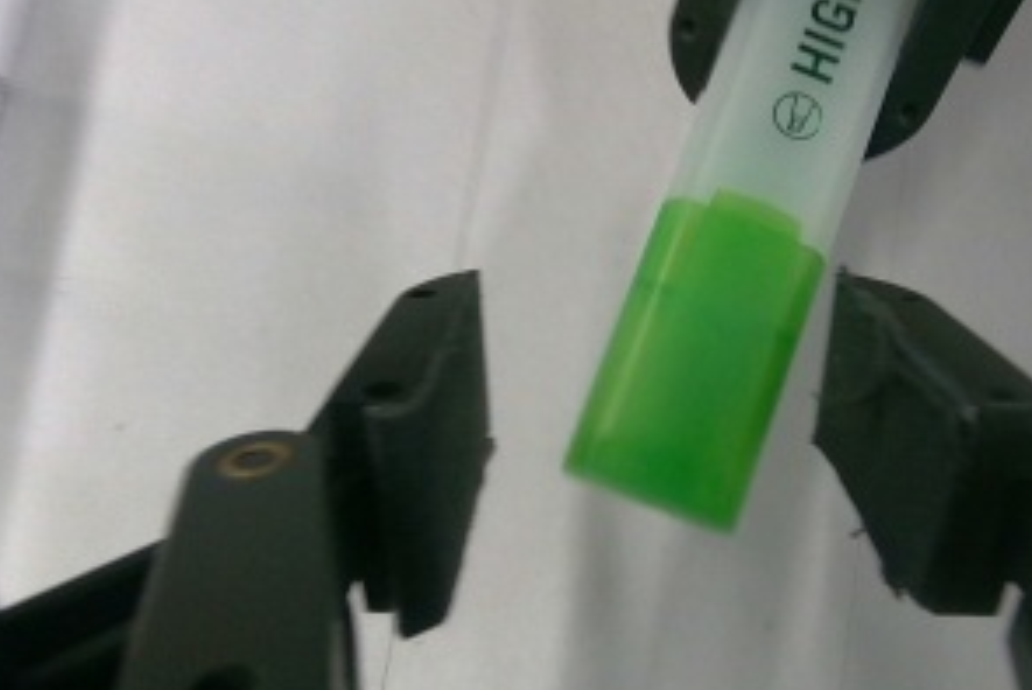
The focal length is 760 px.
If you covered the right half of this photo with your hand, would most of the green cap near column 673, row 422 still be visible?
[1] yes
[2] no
2

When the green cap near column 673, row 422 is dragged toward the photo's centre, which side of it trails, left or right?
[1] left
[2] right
2

